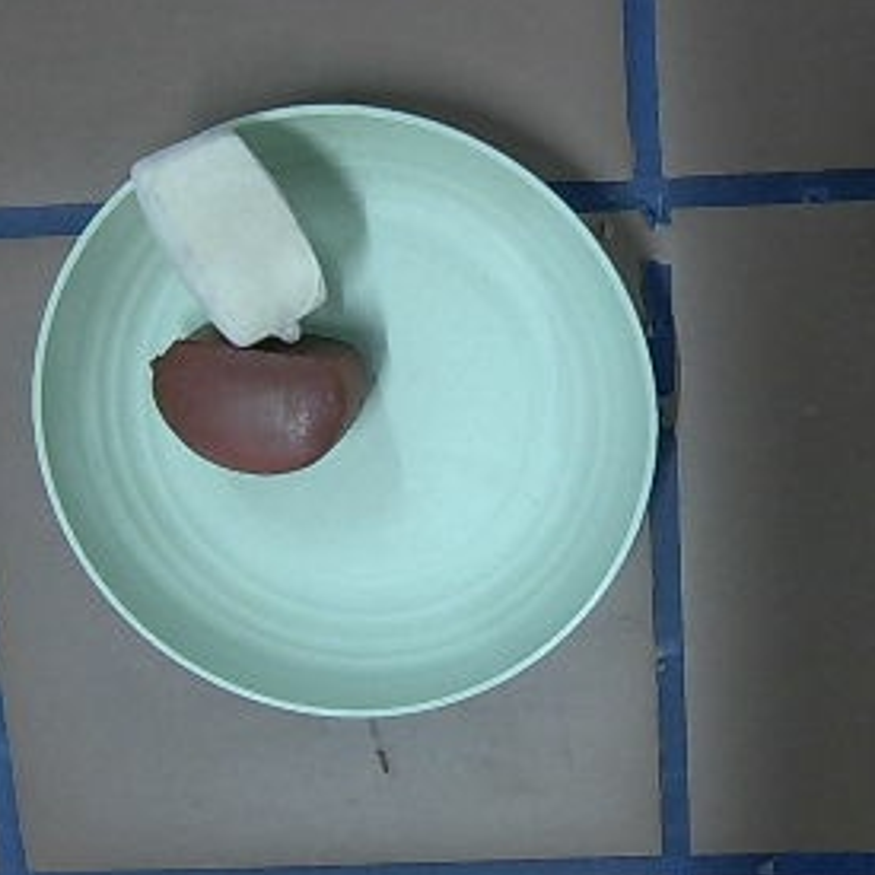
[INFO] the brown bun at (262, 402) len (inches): 2.4
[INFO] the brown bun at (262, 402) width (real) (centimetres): 3.8
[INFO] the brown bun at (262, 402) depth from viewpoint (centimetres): 45.2
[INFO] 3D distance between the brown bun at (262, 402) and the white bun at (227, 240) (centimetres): 5.0
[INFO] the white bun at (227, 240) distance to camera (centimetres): 43.8
